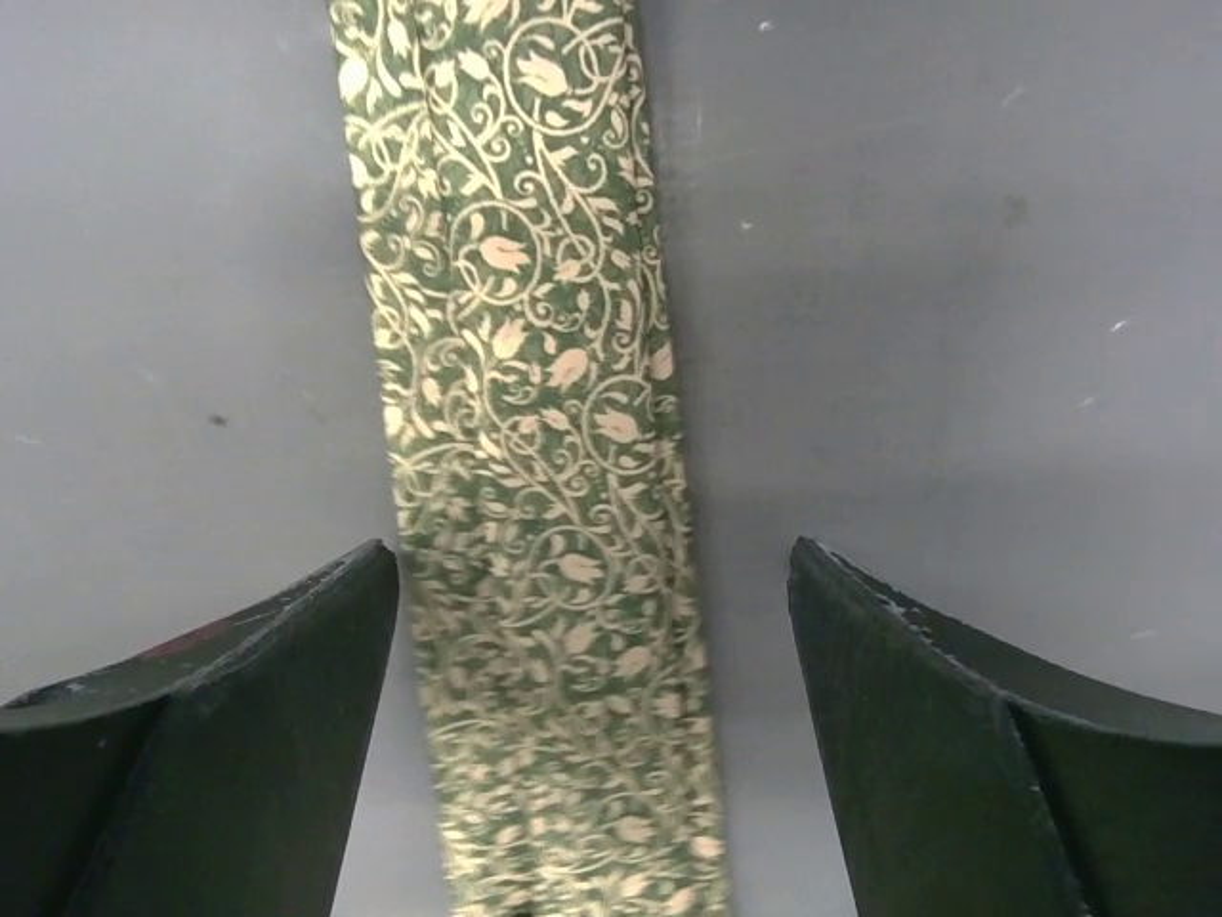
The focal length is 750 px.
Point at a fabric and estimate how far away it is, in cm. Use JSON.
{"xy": [499, 128], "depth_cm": 12.6}
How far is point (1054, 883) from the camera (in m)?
0.064
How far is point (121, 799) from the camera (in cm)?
6.2
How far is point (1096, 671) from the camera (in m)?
0.156
